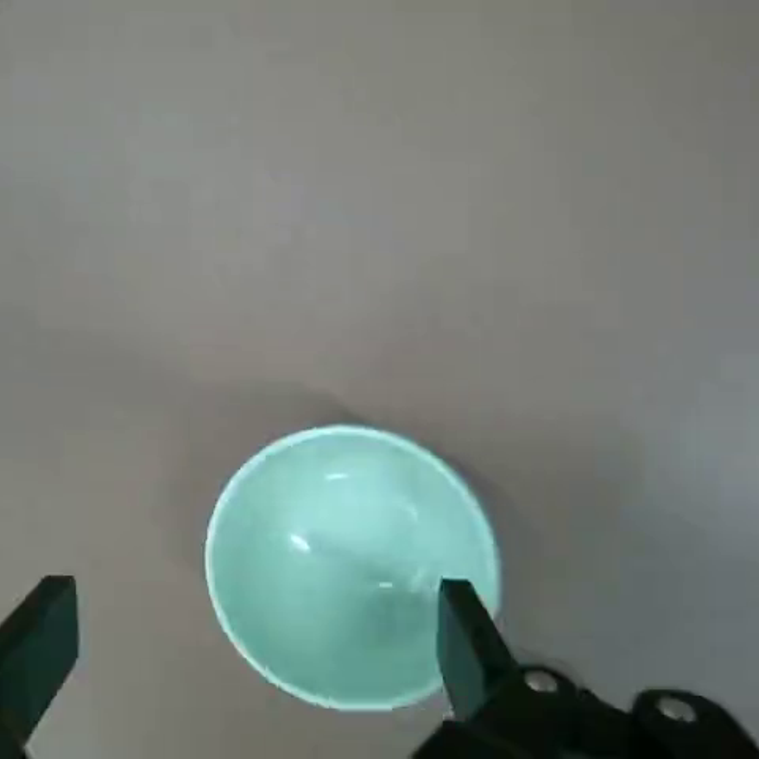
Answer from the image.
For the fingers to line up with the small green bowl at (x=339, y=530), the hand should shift 29 millimeters right.
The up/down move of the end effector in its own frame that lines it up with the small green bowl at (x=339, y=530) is 40 millimeters down.
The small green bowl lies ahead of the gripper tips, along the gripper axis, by 148 millimeters.
